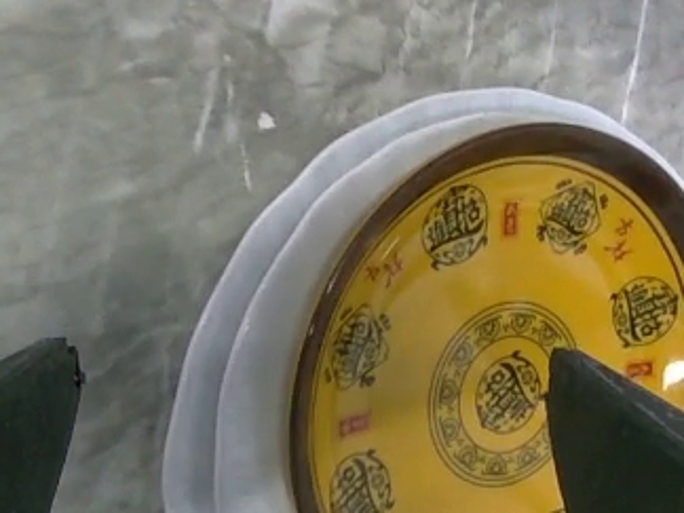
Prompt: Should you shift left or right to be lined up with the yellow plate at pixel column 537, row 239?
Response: Right.

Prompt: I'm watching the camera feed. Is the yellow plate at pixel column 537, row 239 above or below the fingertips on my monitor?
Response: Above.

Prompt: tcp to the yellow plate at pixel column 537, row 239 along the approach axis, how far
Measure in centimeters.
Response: 7.7 cm.

